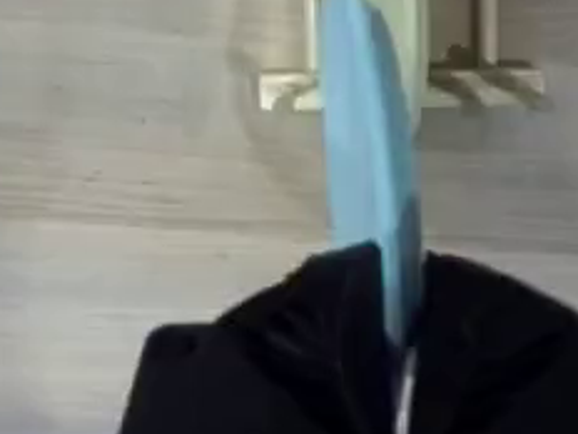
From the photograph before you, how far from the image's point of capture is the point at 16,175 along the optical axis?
43.3cm

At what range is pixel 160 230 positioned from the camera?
438 millimetres

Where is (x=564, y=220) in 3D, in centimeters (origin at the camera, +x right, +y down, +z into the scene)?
(13.3, 0.2, 42.8)

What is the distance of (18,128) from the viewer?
0.427m

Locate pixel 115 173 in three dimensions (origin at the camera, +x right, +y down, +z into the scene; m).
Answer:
(-0.078, -0.020, 0.431)

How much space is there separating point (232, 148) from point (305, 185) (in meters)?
0.037

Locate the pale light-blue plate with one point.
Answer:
(369,143)

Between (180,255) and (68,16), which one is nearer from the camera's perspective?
(68,16)

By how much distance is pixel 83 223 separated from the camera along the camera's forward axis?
43.8 cm

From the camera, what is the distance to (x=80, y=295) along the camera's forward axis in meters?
0.448

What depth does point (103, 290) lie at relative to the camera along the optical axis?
1.466 ft

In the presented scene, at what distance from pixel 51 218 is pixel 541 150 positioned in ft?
0.758

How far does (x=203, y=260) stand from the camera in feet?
1.446

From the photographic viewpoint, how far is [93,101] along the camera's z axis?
0.422m

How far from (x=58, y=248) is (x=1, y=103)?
7.1 cm

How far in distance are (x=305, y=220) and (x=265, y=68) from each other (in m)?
0.074
